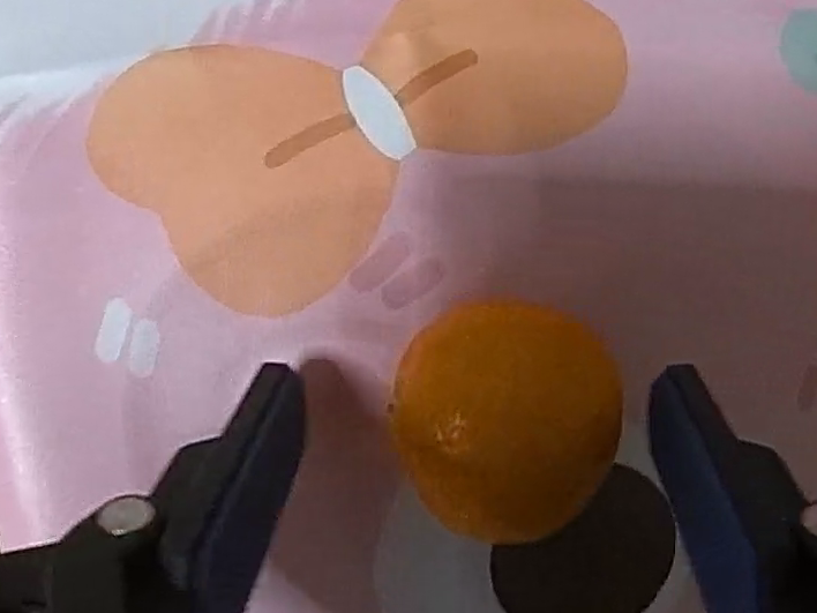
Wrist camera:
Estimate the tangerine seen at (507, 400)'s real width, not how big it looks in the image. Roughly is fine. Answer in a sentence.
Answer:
My estimate is 36 millimetres.
